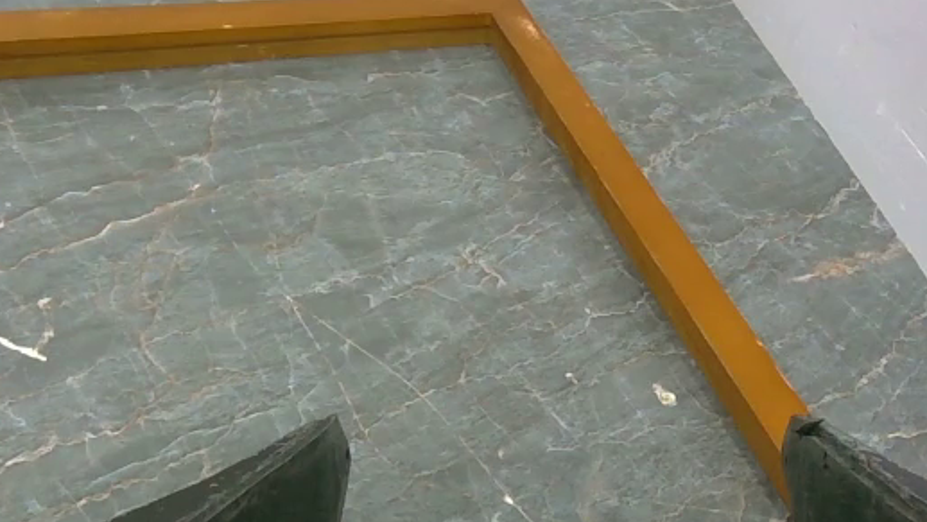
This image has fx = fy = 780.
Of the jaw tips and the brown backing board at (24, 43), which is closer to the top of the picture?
The brown backing board at (24, 43).
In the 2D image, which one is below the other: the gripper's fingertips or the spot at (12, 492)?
The spot at (12, 492).
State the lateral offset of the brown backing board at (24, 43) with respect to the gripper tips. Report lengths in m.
Left 0.210 m.
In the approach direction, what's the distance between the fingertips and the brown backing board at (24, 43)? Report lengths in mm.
197 mm.
